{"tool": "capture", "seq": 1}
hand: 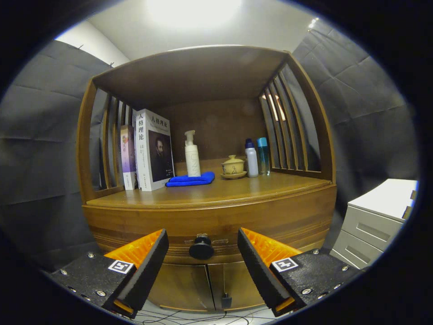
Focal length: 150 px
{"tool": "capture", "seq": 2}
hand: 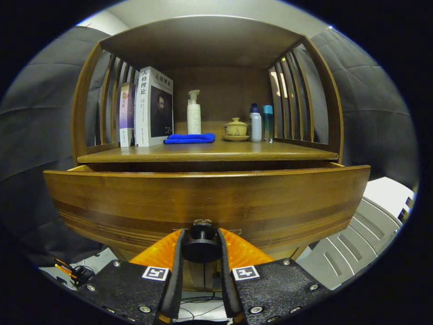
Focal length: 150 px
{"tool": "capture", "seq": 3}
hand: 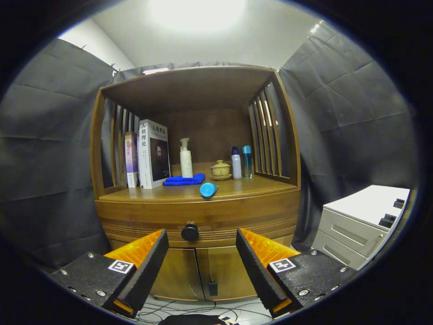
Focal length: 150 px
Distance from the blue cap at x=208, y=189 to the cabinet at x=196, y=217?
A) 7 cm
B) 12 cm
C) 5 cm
A
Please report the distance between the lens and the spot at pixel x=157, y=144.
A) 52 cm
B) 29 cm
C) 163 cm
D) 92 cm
A
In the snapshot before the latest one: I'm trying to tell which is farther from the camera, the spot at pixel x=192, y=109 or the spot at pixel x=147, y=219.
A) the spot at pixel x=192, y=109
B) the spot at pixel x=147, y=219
A
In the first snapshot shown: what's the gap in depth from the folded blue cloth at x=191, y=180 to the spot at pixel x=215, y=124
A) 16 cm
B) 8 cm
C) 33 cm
A
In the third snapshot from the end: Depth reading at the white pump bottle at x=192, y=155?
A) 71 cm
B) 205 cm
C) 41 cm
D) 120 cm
C
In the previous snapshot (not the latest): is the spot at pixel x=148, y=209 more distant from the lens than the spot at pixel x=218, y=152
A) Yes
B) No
B
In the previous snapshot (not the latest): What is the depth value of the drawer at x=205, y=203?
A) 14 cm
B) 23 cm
A
